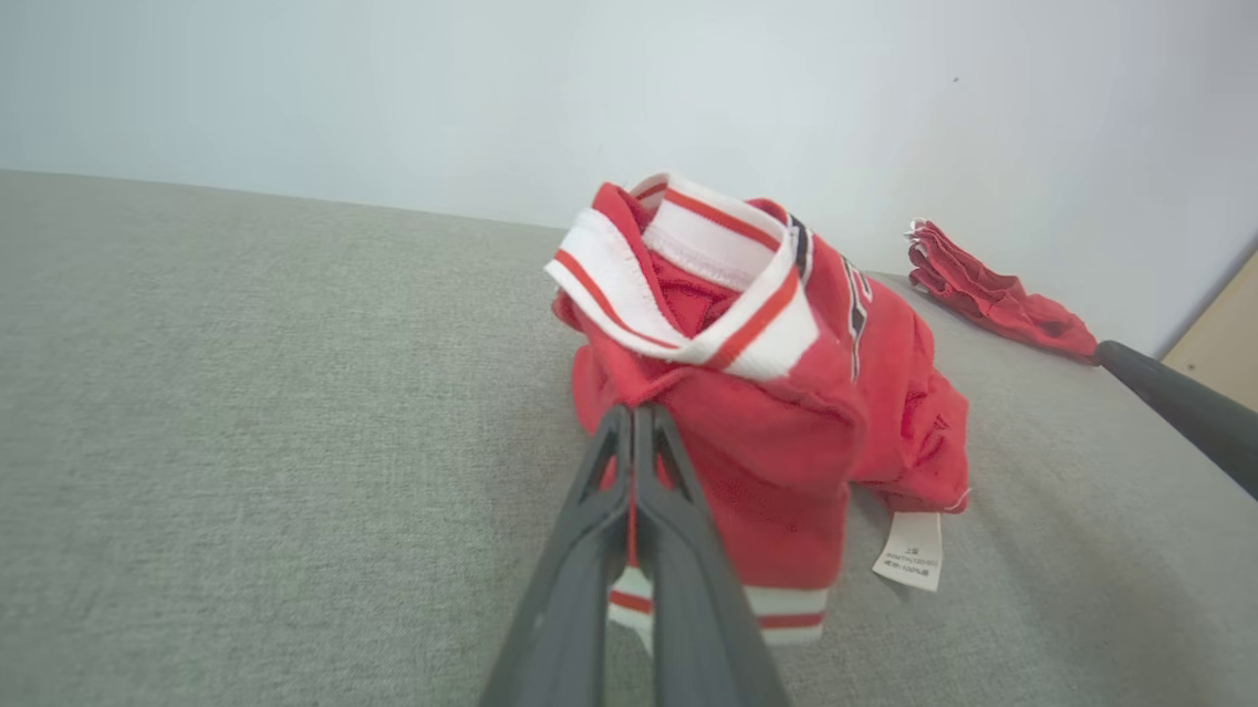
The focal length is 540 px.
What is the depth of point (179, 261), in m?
0.263
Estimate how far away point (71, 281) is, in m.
0.232
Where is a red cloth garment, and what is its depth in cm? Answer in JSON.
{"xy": [980, 292], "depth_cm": 47.8}
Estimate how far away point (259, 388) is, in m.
0.209
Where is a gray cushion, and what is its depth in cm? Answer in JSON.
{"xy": [252, 436], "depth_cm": 19.2}
